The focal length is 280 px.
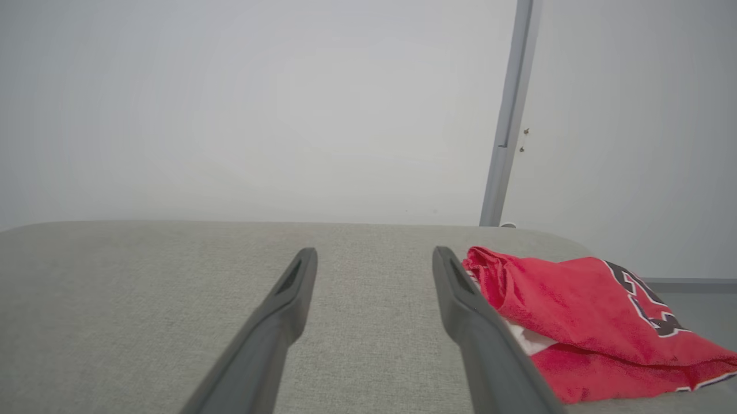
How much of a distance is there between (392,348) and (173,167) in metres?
0.624

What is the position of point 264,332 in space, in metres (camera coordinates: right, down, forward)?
(-0.027, 0.034, 0.076)

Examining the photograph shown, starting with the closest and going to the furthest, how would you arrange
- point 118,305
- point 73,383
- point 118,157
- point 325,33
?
1. point 73,383
2. point 118,305
3. point 325,33
4. point 118,157

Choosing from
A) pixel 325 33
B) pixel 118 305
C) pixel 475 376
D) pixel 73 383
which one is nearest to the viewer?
pixel 475 376

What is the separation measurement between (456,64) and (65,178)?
2.980 feet

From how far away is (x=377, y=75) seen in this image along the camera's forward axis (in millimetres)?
529

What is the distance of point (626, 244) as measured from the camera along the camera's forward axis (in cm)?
70.3

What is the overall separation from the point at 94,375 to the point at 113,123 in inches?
22.64

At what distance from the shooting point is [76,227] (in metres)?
0.514

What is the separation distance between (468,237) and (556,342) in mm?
211

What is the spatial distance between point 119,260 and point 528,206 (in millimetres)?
785

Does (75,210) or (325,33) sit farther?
(75,210)

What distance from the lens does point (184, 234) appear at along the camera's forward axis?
1.466 feet

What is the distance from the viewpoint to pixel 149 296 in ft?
1.006

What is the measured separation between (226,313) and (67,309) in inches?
7.18

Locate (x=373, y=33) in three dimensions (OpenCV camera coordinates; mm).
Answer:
(12, -306, 499)

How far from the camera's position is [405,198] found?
63.1 cm

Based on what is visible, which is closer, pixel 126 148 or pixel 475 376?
pixel 475 376

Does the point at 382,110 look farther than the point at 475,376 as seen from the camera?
Yes

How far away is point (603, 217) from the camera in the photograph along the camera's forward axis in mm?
677

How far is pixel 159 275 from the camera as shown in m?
0.338

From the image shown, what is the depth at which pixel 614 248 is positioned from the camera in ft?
2.325

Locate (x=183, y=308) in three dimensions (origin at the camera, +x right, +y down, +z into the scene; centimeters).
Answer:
(-18.8, 10.5, 29.0)
